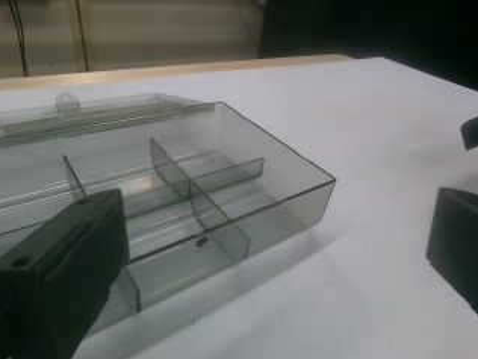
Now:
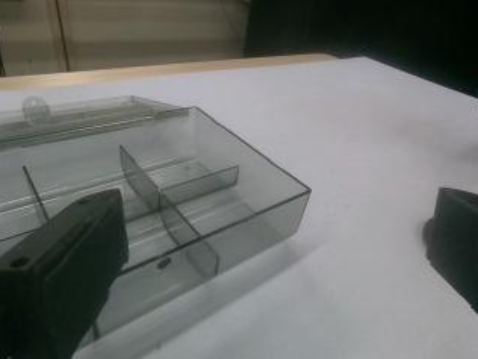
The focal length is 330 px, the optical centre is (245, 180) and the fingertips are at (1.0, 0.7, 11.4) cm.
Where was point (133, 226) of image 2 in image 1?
[163, 213]
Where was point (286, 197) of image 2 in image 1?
[312, 186]
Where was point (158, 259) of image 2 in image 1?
[187, 241]
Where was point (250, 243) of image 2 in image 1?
[275, 230]
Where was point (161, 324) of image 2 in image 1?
[194, 303]
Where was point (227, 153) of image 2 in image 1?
[252, 146]
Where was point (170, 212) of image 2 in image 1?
[200, 200]
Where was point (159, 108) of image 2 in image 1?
[186, 103]
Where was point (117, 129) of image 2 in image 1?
[148, 122]
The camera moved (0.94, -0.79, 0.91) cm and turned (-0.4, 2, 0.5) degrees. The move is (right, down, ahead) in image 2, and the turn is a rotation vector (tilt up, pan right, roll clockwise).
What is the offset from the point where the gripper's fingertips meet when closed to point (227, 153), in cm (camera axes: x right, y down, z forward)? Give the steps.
Match in image 1: (252, 146)
Lens distortion: small
With the camera's turn undone = (252, 146) rotated by (0.4, -2, -0.5) degrees = (240, 144)
Shift in x = 240 - 227 = 13 px
Pixels from centre = 240 - 245 = -5 px
Depth = (focal length * move right - pixels from centre * move ahead) / shift = (330 * 0.94 - (-5) * 0.91) / 13 = (310.2 - (-4.55)) / 13 = 314.75 / 13 = 24.2 cm
Right of the camera = (x - centre x) * depth / focal length = (227 - 245) * 24.2 / 330 = -1.3 cm
Down from the camera = (y - centre y) * depth / focal length = (153 - 180) * 24.2 / 330 = -2.0 cm
Offset = (right, down, depth) - fingertips = (-1.3, -2.0, 24.2) - (1.0, 0.7, 11.4) = (-2.3, -2.7, 12.8) cm
Between the fingers? no
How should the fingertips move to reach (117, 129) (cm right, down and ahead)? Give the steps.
Match in image 1: (148, 122)
Lens distortion: small
With the camera's turn undone = (148, 122) rotated by (0.4, -2, -0.5) degrees = (135, 120)
Shift in x = 135 - 117 = 18 px
Pixels from centre = 135 - 245 = -110 px
Depth = (focal length * move right - pixels from centre * move ahead) / shift = (330 * 0.94 - (-110) * 0.91) / 18 = (310.2 - (-100.1)) / 18 = 410.3 / 18 = 22.8 cm
Right of the camera = (x - centre x) * depth / focal length = (117 - 245) * 22.8 / 330 = -8.8 cm
Down from the camera = (y - centre y) * depth / focal length = (129 - 180) * 22.8 / 330 = -3.5 cm
Offset = (right, down, depth) - fingertips = (-8.8, -3.5, 22.8) - (1.0, 0.7, 11.4) = (-9.8, -4.2, 11.4) cm
Between the fingers? no
